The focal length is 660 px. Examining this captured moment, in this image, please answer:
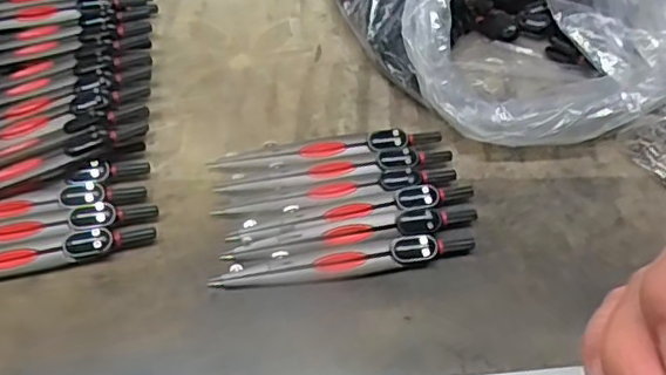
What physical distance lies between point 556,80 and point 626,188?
9.6 cm

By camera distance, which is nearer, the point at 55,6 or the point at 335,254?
the point at 335,254

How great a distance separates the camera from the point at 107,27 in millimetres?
410

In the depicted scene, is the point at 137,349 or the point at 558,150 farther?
the point at 558,150

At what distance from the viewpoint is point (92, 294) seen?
1.047 ft

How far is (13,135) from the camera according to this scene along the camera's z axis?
356 millimetres

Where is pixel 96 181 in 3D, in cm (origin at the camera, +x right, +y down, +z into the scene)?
(-12.5, -0.3, 34.8)

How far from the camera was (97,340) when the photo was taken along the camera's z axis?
0.30 m

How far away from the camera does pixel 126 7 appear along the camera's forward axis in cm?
43.1

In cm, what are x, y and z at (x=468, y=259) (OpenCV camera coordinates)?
(6.9, 3.7, 33.8)

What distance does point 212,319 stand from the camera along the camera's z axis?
312 mm

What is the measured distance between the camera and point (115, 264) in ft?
1.09

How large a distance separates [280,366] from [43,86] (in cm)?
21.8

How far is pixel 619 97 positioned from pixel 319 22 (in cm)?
20.4

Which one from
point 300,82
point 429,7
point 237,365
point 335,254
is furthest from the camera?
point 300,82

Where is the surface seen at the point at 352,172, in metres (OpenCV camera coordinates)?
(0.011, -0.008, 0.363)

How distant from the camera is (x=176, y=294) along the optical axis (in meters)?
0.32

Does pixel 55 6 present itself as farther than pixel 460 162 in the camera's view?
Yes

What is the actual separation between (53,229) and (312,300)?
0.450 ft

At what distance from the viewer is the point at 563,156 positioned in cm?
39.2

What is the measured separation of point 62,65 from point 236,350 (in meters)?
0.21

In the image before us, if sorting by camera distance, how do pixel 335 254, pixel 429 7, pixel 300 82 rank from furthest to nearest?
pixel 300 82 > pixel 429 7 > pixel 335 254

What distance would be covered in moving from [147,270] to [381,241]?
11.8 centimetres
